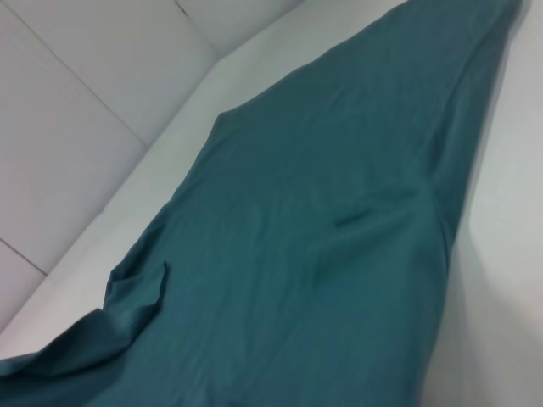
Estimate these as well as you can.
Depth-wise, which is further back, the surface at <377, 227> or the surface at <348, 320>?
Answer:
The surface at <377, 227> is further away.
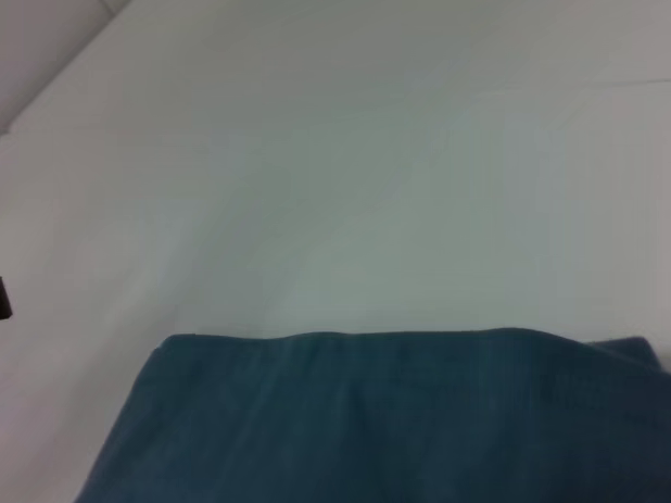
Depth-wise, which is further back, the surface at <553, 269> or the surface at <593, 130>?
Answer:
The surface at <593, 130> is further away.
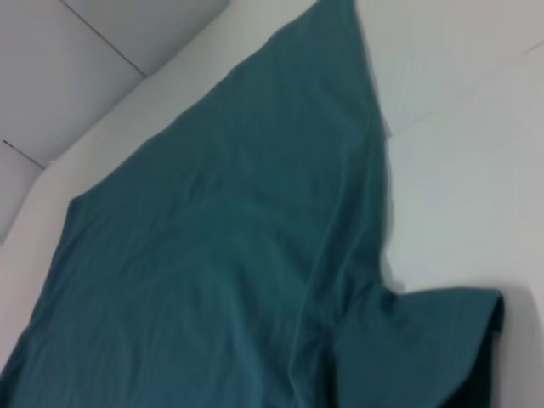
Depth-wise, which is further back, the surface at <441, 305> or the surface at <393, 146>?
Answer:
The surface at <393, 146> is further away.
